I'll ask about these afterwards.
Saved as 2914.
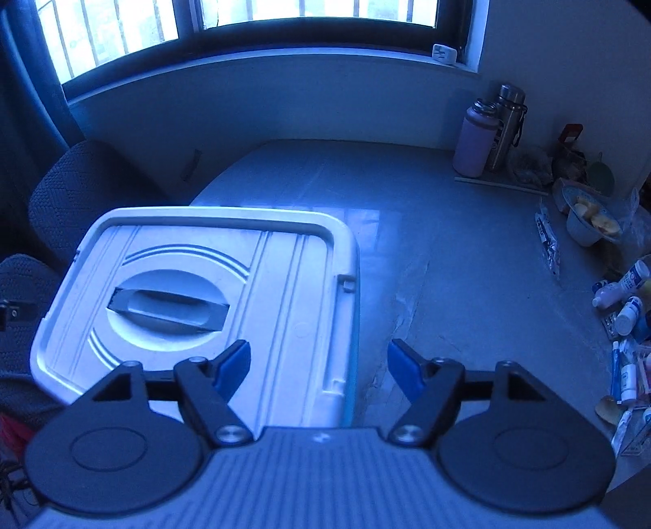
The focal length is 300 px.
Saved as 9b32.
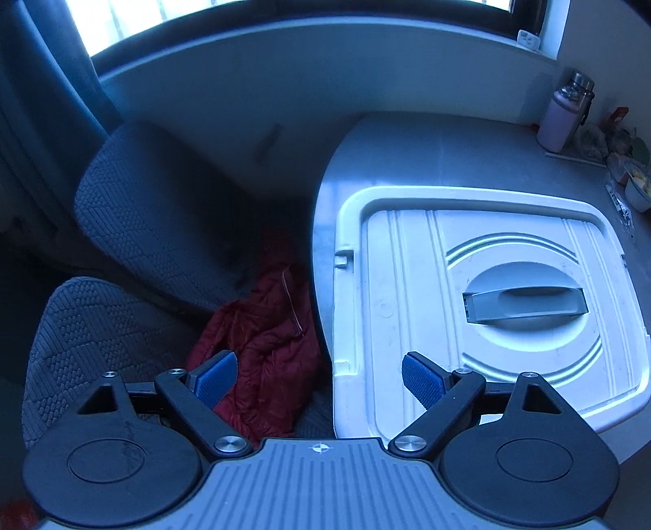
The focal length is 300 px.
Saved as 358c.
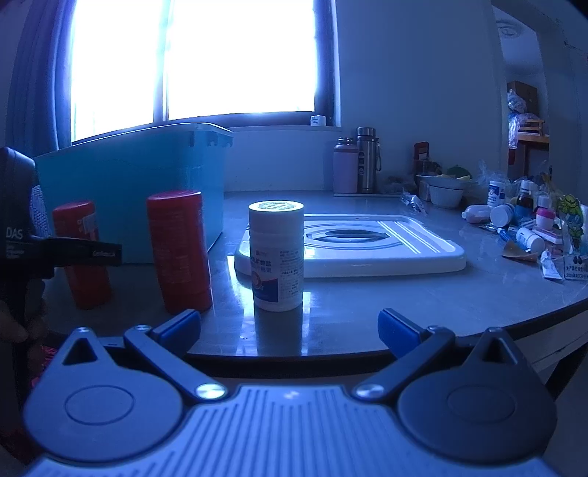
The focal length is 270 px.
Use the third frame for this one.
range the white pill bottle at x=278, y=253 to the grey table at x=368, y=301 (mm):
101
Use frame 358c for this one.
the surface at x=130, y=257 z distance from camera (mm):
321
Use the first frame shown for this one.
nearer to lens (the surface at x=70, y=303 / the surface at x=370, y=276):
surface at x=70, y=303
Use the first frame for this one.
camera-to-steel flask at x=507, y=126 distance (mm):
546
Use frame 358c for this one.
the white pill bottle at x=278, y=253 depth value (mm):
214
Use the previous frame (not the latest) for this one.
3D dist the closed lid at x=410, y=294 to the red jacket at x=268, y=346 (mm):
470
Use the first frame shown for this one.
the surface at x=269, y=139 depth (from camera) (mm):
736
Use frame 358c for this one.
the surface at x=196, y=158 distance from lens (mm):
292
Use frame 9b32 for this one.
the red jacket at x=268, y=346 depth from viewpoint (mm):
640
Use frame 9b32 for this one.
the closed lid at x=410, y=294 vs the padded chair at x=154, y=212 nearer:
closed lid
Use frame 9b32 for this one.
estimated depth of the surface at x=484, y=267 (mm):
230
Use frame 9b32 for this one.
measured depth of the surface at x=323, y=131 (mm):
705
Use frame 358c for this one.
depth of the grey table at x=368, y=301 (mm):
248
